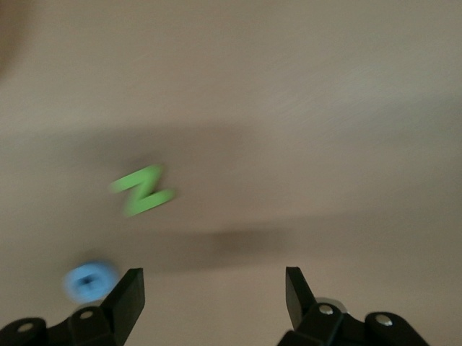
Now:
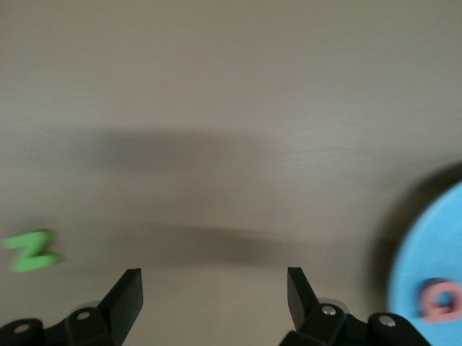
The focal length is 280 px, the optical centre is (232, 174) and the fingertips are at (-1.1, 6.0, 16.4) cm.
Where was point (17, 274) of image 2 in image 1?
[130, 219]
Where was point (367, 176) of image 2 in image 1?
out of view
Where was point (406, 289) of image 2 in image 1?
out of view
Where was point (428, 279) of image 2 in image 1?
out of view
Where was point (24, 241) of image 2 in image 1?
[137, 179]
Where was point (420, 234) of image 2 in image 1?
out of view
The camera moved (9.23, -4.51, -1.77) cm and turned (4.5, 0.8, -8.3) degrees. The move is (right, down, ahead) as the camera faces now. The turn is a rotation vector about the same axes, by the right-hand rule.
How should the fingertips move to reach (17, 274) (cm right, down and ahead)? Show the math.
Same point in image 1: (130, 219)
Lens distortion: small
Without the rotation = (130, 219) rotated by (-4.5, -0.8, 8.3) degrees = (117, 226)
Shift in x = 117 − 17 = 100 px
Pixels from centre = 117 − 232 = -115 px
Depth = (focal length × move right − pixels from centre × move ahead) / shift = (280 × 9.23 − (-115) × (-1.77)) / 100 = (2584.4 − 203.55) / 100 = 2380.85 / 100 = 23.8 cm
Right of the camera ≈ -18.5 cm
Down from the camera ≈ 8.7 cm
Offset = (right, down, depth) − fingertips = (-18.5, 8.7, 23.8) − (-1.1, 6.0, 16.4) = (-17.4, 2.7, 7.4) cm
Between the fingers? no
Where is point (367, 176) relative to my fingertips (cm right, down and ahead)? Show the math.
Same point in image 1: out of view, so can't triangulate
Estimated depth ≈ 21.8 cm
Right of the camera = (x − centre x) × depth / focal length = (367 − 232) × 21.8 / 280 = 10.5 cm
Down from the camera = (y − centre y) × depth / focal length = (176 − 174) × 21.8 / 280 = 0.2 cm
Offset = (right, down, depth) − fingertips = (10.5, 0.2, 21.8) − (-1.1, 6.0, 16.4) = (11.6, -5.8, 5.4) cm
Between the fingers? no
